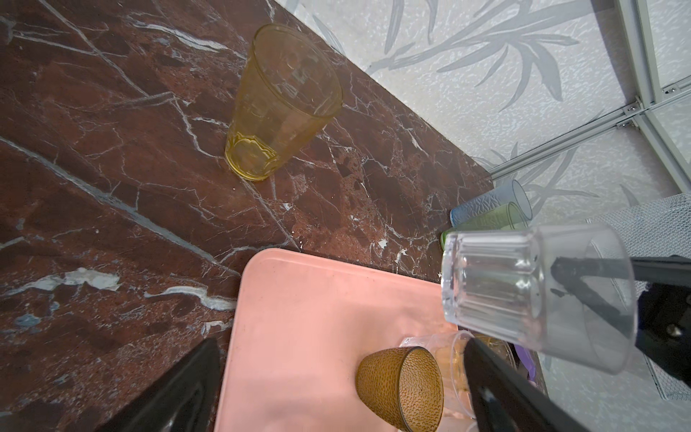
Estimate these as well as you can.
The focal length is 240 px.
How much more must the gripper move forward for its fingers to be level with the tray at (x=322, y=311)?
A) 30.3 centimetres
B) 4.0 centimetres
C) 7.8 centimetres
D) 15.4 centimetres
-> D) 15.4 centimetres
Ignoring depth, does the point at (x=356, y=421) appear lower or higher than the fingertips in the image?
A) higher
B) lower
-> B) lower
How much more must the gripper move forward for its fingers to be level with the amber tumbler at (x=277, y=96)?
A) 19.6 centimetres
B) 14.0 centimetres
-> B) 14.0 centimetres
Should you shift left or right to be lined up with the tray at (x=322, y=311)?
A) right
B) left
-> B) left
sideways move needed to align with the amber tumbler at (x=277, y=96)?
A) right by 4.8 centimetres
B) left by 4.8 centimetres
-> B) left by 4.8 centimetres
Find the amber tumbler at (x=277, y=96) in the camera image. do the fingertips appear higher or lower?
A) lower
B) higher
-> A) lower
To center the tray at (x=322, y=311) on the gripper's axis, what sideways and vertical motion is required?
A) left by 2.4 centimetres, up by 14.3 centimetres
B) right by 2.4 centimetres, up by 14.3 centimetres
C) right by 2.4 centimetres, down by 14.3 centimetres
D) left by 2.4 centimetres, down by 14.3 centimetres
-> D) left by 2.4 centimetres, down by 14.3 centimetres
